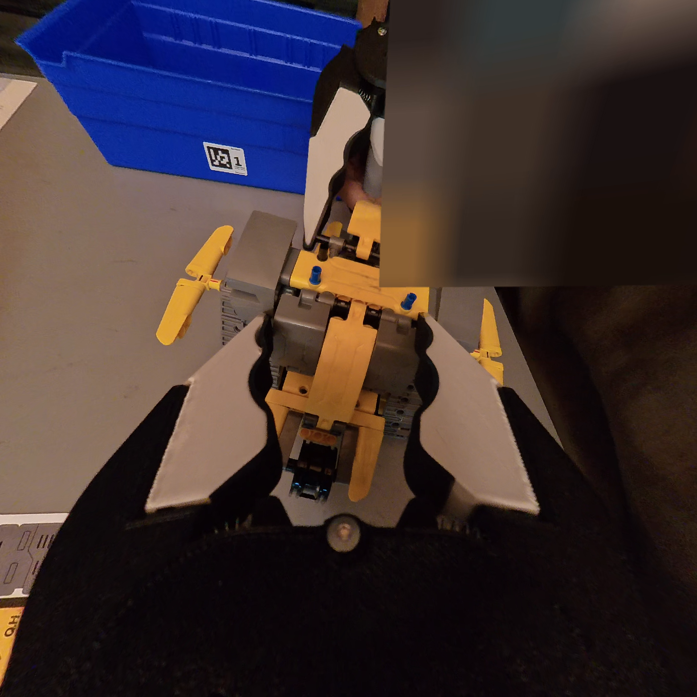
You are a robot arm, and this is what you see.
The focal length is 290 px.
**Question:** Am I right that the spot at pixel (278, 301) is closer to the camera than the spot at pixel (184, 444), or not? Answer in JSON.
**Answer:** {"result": false}

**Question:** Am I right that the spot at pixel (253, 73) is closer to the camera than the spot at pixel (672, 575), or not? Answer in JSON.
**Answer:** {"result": false}

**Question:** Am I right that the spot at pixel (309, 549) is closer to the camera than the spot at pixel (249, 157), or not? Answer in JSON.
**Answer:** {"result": true}

